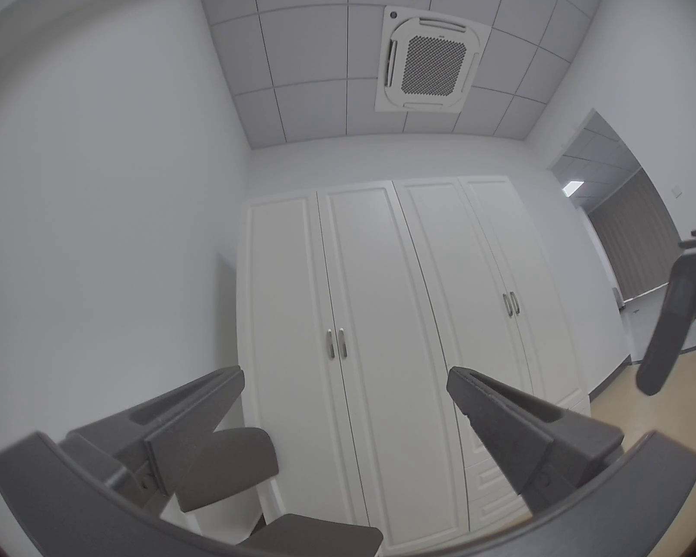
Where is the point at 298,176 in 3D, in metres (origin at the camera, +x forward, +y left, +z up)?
(1.792, 0.428, 0.878)

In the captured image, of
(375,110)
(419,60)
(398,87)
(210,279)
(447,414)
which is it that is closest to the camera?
(447,414)

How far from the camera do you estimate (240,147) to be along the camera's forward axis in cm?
160.6

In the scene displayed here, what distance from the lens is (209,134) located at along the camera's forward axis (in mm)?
1071

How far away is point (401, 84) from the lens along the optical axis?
1.475 m

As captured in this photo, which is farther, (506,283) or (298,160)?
(298,160)

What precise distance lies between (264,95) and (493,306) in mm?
2152

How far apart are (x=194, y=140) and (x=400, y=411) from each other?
1.594m

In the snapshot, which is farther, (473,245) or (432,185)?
(432,185)

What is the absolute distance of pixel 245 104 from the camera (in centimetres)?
144.3

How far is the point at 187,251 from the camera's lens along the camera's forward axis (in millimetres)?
878

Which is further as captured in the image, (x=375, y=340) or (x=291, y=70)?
(x=291, y=70)

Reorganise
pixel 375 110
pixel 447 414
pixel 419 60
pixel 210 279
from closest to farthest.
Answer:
pixel 447 414 < pixel 210 279 < pixel 419 60 < pixel 375 110

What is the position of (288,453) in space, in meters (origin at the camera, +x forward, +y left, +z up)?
(0.697, 0.212, -0.647)

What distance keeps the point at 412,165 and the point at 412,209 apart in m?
1.109

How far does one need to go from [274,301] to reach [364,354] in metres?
0.408

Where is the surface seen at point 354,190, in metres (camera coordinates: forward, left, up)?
(1.060, -0.032, 0.437)

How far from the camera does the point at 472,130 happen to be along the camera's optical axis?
2.049m

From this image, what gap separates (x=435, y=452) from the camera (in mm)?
704

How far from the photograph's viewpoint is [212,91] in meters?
1.036

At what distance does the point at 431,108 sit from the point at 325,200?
5.543 feet

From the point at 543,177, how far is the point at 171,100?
3.369 metres

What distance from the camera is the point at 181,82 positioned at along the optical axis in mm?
699
